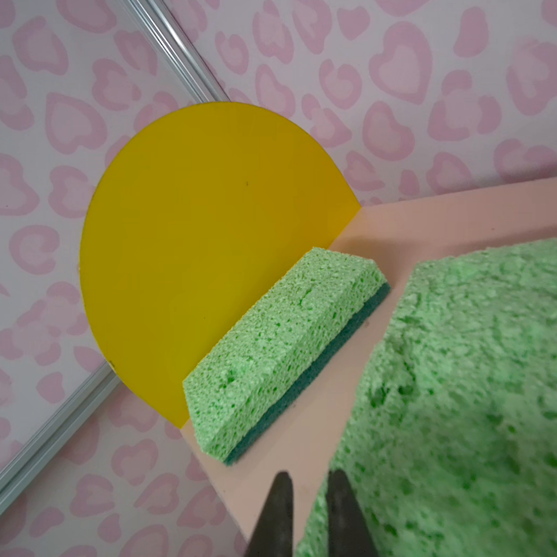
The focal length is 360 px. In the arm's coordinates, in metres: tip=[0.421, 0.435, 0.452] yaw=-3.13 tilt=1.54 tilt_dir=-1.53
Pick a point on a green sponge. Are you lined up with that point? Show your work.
Green sponge: at (475, 455)
Where the gripper would land if it went straight down: (337, 523)
Error right in the image ≈ 0.042 m
Error up in the image ≈ 0.004 m
Image right, in the arm's axes = (cos(yaw), sin(yaw)) = (cos(-3.13), sin(-3.13)) = (-1.000, -0.012)
Image up, in the arm's axes = (-sin(yaw), cos(yaw)) = (0.012, -1.000)
Move = error right * image right + error up * image up = 0.042 * (-1.000, -0.012) + 0.004 * (0.012, -1.000) = (-0.042, -0.005) m
Target = tip + move = (0.421, 0.435) + (-0.042, -0.005) = (0.379, 0.430) m
Length of the move = sqrt((-0.042)^2 + (-0.005)^2) = 0.042 m
Lined up (within 0.02 m)? 0.042 >= 0.02, so no
